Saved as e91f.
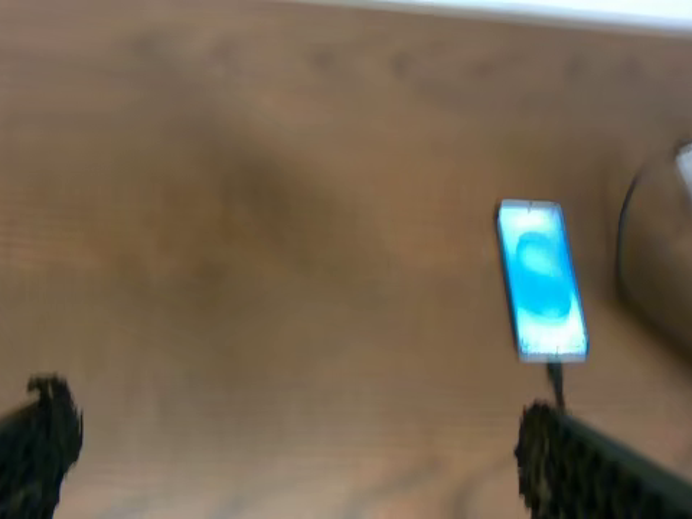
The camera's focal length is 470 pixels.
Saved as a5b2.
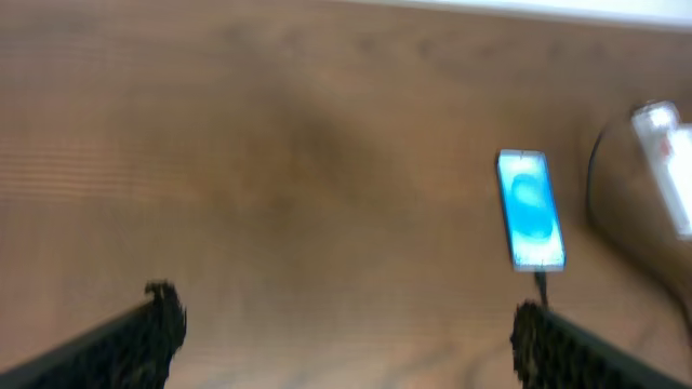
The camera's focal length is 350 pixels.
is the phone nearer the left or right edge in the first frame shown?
Right
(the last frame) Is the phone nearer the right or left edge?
Right
